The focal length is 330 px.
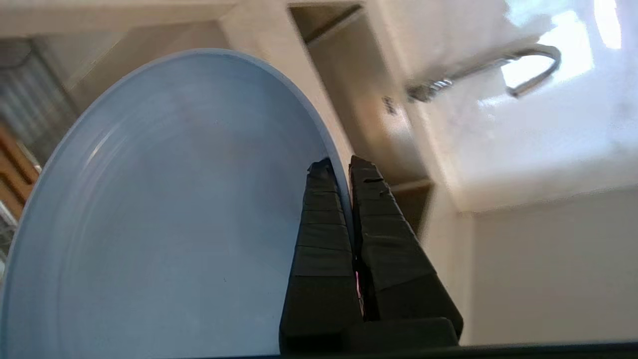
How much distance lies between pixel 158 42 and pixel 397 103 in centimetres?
54.4

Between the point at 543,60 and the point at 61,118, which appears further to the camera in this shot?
the point at 543,60

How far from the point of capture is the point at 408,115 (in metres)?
0.816

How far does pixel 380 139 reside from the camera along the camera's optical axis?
2.795 feet

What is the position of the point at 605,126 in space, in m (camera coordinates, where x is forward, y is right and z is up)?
(0.693, 0.622, 0.125)

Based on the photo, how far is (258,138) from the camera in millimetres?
162

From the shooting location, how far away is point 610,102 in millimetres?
670

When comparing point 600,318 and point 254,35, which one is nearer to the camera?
point 254,35

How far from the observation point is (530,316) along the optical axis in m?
0.577

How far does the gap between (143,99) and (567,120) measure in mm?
859

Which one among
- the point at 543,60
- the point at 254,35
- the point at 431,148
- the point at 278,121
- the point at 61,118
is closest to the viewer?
the point at 278,121

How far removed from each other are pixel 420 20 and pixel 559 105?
36.7 centimetres

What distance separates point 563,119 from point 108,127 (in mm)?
870

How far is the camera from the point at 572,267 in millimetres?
627

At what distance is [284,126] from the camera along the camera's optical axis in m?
0.155

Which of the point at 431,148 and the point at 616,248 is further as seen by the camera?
the point at 431,148

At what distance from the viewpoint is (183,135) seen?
17.6 cm

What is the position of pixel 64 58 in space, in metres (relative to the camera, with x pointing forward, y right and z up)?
(0.439, -0.344, 0.171)

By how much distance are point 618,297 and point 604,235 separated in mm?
163

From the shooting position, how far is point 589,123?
2.308 ft

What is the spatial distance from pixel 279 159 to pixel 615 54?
805 mm

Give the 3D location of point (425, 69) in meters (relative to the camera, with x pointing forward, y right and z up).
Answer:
(0.815, 0.270, 0.290)

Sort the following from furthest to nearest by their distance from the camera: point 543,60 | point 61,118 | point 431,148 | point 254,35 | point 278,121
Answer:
point 431,148, point 543,60, point 61,118, point 254,35, point 278,121
